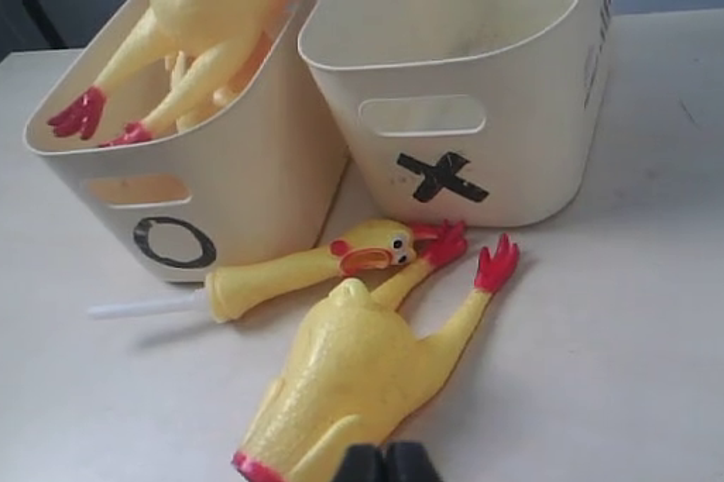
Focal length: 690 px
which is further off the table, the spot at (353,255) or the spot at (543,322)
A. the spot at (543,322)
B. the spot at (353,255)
B. the spot at (353,255)
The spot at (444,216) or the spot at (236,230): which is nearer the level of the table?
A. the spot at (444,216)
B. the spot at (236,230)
A. the spot at (444,216)
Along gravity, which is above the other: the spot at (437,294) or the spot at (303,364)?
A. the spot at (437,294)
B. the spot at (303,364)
B. the spot at (303,364)
